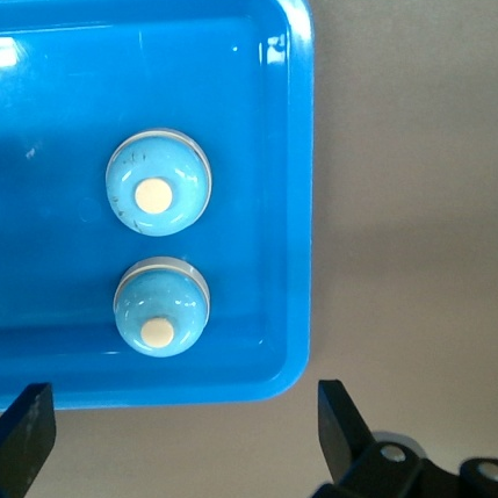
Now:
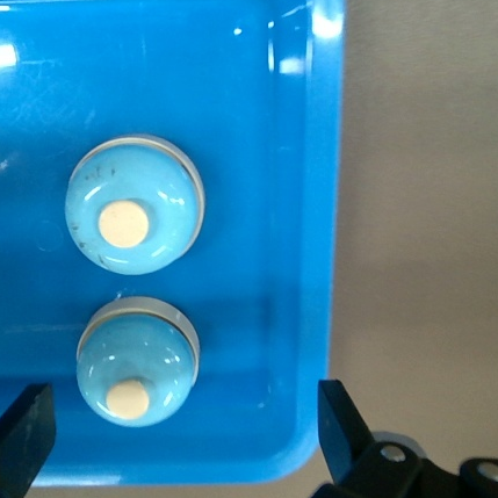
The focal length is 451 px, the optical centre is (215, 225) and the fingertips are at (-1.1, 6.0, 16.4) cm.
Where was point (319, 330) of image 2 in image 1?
[302, 276]
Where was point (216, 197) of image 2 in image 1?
[220, 176]
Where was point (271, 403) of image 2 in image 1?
[267, 340]
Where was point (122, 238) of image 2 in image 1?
[153, 206]
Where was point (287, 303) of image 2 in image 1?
[278, 259]
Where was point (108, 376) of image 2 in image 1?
[141, 316]
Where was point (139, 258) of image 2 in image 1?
[164, 222]
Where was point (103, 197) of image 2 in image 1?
[138, 176]
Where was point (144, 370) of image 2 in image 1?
[169, 310]
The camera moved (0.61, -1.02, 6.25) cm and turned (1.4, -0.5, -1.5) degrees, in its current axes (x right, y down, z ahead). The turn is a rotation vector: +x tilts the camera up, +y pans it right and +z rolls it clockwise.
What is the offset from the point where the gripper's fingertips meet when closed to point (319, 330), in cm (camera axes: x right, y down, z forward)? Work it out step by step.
Match in image 1: (302, 276)
Lens distortion: small
Without the rotation = (302, 276) rotated by (-1.4, 0.5, 1.5) degrees = (305, 290)
Shift in y = 290 - 330 = -40 px
Pixels from centre = 290 - 225 = 65 px
Depth = (focal length * move down - pixels from centre * move ahead) / shift = (451 * (-1.02) - 65 * 6.25) / (-40) = (-460.02 - 406.25) / (-40) = -866.27 / (-40) = 21.7 cm
Right of the camera = (x - centre x) * depth / focal length = (319 - 215) * 21.7 / 451 = 5.0 cm
Down from the camera = (y - centre y) * depth / focal length = (330 - 225) * 21.7 / 451 = 5.1 cm
Offset = (right, down, depth) - fingertips = (5.0, 5.1, 21.7) - (-1.1, 6.0, 16.4) = (6.1, -0.9, 5.3) cm
Between the fingers? no
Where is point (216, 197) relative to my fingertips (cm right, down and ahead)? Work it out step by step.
Match in image 1: (220, 176)
Lens distortion: small
Without the rotation = (220, 176) rotated by (-1.4, 0.5, 1.5) degrees = (225, 187)
Shift in y = 187 - 197 = -10 px
Pixels from centre = 187 - 225 = -38 px
Depth = (focal length * move down - pixels from centre * move ahead) / shift = (451 * (-1.02) - (-38) * 6.25) / (-10) = (-460.02 - (-237.5)) / (-10) = -222.52 / (-10) = 22.3 cm
Right of the camera = (x - centre x) * depth / focal length = (216 - 215) * 22.3 / 451 = 0.0 cm
Down from the camera = (y - centre y) * depth / focal length = (197 - 225) * 22.3 / 451 = -1.4 cm
Offset = (right, down, depth) - fingertips = (0.0, -1.4, 22.3) - (-1.1, 6.0, 16.4) = (1.1, -7.4, 5.9) cm
Between the fingers? no
